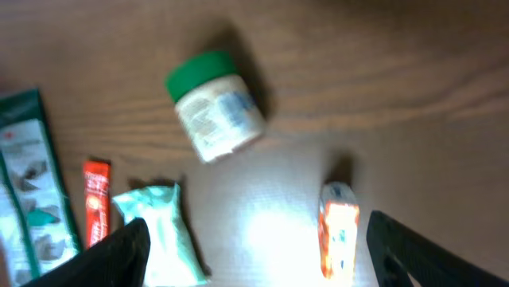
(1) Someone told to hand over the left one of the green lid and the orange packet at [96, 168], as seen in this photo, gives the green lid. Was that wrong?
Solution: Yes.
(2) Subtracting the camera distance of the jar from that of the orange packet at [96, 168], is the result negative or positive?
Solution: Positive.
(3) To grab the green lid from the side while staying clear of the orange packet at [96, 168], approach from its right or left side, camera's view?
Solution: Right.
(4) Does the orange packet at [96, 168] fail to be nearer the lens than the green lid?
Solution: Yes.
